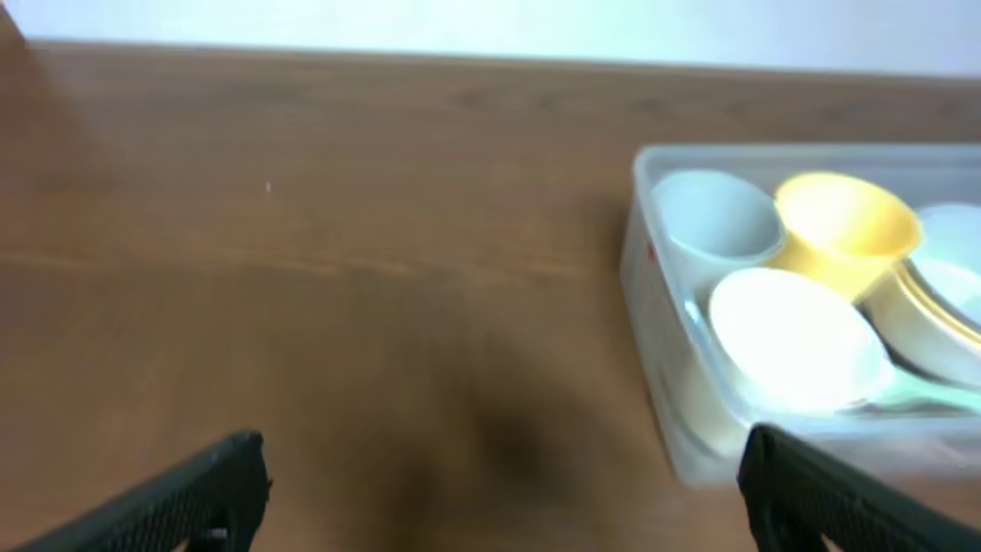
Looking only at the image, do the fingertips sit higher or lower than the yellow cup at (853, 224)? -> lower
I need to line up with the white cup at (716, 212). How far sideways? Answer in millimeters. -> right 141 mm
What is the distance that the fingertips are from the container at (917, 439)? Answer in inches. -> approx. 8.4 in
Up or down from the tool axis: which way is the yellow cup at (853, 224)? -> down
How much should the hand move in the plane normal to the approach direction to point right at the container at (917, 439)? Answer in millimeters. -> right 179 mm; down 81 mm
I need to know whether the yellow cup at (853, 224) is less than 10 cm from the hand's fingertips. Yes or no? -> no
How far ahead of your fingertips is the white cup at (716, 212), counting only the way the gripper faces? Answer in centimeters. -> approx. 22.9 cm
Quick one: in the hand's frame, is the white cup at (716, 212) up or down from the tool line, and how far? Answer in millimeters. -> down 29 mm
